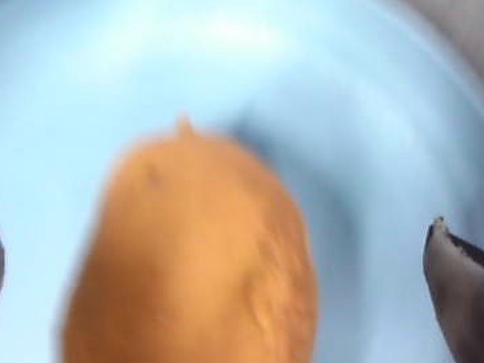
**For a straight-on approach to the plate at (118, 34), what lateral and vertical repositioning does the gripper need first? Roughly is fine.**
3 centimeters left, 3 centimeters up

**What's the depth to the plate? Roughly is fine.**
20 centimeters

